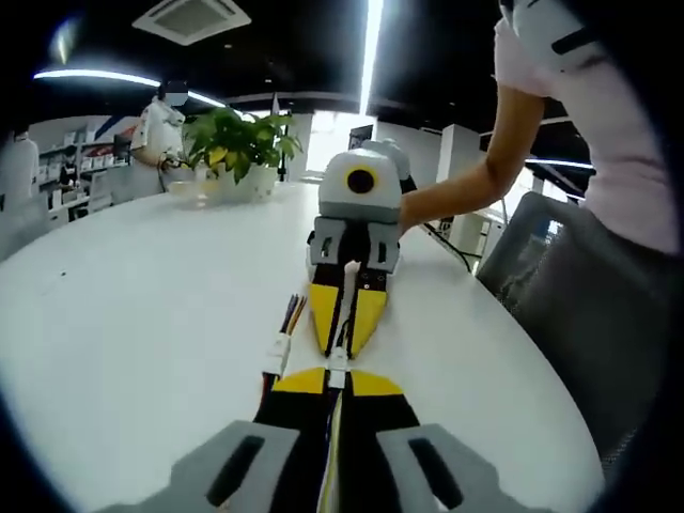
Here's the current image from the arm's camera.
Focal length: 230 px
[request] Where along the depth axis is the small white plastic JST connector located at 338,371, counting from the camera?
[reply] about 12.0 cm
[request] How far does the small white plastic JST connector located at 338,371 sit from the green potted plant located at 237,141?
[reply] about 63.7 cm
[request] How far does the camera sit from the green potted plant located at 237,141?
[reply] about 51.5 cm
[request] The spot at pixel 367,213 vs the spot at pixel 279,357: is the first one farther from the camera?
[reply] yes
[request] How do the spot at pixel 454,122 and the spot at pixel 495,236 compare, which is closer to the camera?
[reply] the spot at pixel 495,236
